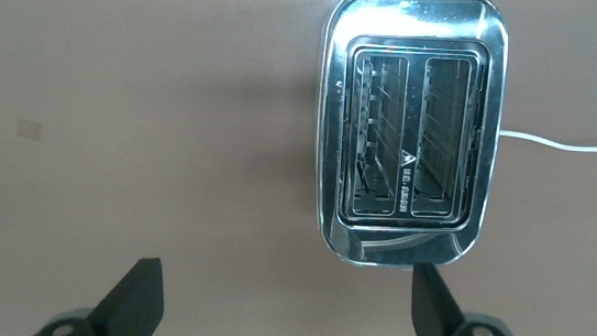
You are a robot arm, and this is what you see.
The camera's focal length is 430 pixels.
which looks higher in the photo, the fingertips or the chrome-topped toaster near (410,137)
The chrome-topped toaster near (410,137)

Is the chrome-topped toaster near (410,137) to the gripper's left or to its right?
right

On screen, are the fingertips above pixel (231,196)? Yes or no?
No

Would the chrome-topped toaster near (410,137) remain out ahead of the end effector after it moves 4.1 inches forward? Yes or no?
Yes

